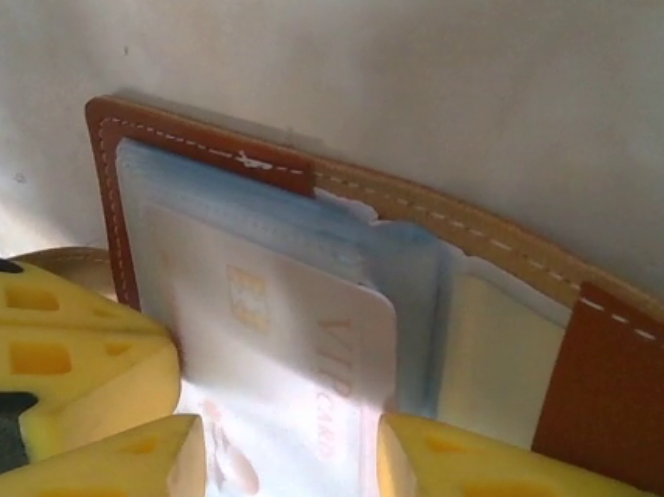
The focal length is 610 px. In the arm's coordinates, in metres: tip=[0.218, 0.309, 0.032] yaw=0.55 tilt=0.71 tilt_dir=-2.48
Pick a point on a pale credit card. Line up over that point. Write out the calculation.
Pale credit card: at (305, 376)
Where the gripper would land: (329, 406)
Gap right in the picture ~ -0.005 m
Gap up in the picture ~ 0.003 m
Picture right, in the arm's axes = (cos(yaw), sin(yaw)) = (cos(0.55), sin(0.55)) = (0.853, 0.523)
Picture up, in the arm's axes = (-sin(yaw), cos(yaw)) = (-0.523, 0.853)
Move = gap right * picture right + gap up * picture up = -0.005 * (0.853, 0.523) + 0.003 * (-0.523, 0.853) = (-0.006, 0.000) m
Goal = tip + move = (0.218, 0.309) + (-0.006, 0.000) = (0.212, 0.309) m
Distance to move = sqrt((-0.006)**2 + 0.000**2) = 0.006 m
Lined up already (within 0.02 m)? 0.006 < 0.02, so yes
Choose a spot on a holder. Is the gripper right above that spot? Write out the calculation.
Holder: at (616, 376)
Where the gripper would land: (329, 406)
Gap right in the picture ~ 0.036 m
Gap up in the picture ~ 0.025 m
Picture right, in the arm's axes = (cos(yaw), sin(yaw)) = (cos(0.55), sin(0.55)) = (0.853, 0.523)
Picture up, in the arm's axes = (-sin(yaw), cos(yaw)) = (-0.523, 0.853)
Move = gap right * picture right + gap up * picture up = 0.036 * (0.853, 0.523) + 0.025 * (-0.523, 0.853) = (0.018, 0.040) m
Goal = tip + move = (0.218, 0.309) + (0.018, 0.040) = (0.236, 0.349) m
Distance to move = sqrt(0.018**2 + 0.040**2) = 0.044 m
Lined up (within 0.02 m)? 0.044 >= 0.02, so no
